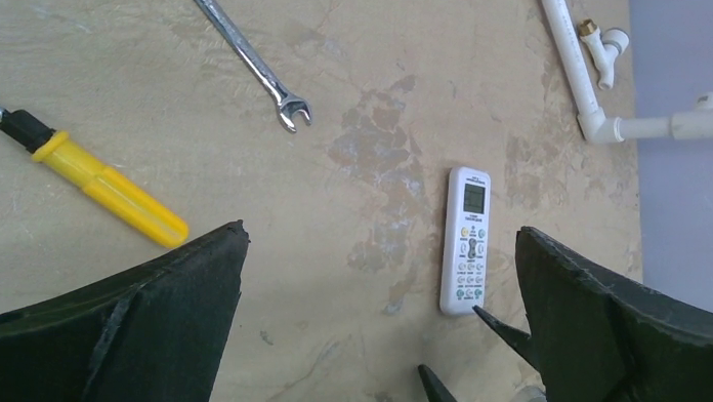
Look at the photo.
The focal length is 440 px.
Can you measure the yellow screwdriver at <55, 151> to the white remote control at <466, 234>?
=> Roughly 29.9 cm in a straight line.
Range to the yellow screwdriver?
=> It's about 20.6 cm away.
Quick question, how long is the white remote control?
=> 13.0 cm.
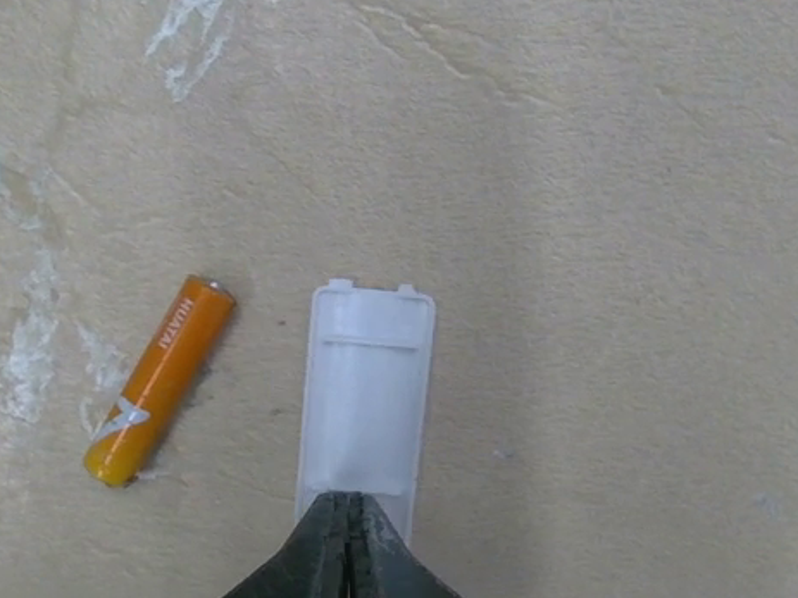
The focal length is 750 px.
Range to the orange cylinder?
=> It's about 14.0 cm away.
Quick question, how long is the orange cylinder?
=> 4.3 cm.
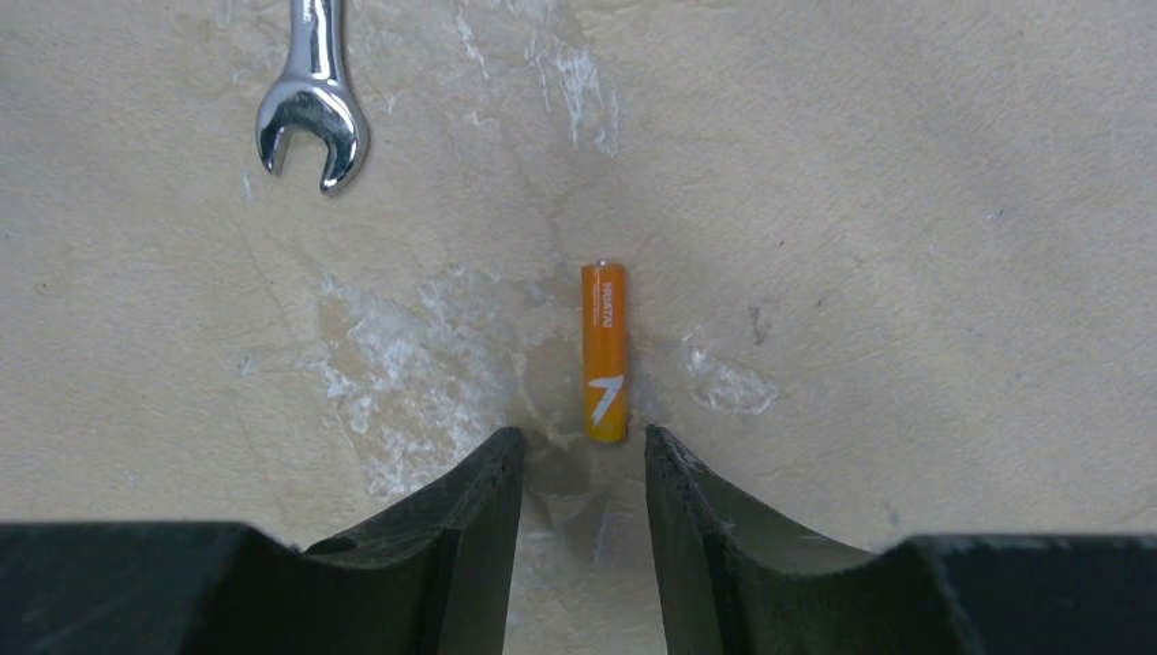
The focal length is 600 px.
Range to the orange cylinder?
=> It's about 13.8 cm away.
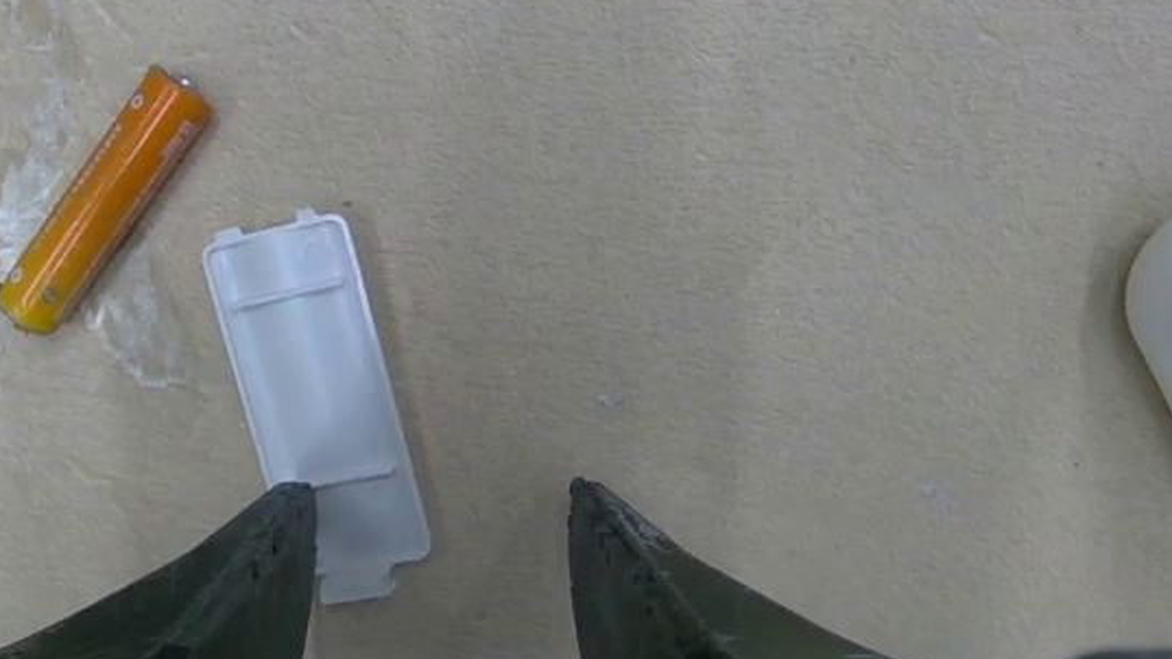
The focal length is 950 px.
Range to the orange cylinder?
=> It's about 13.9 cm away.
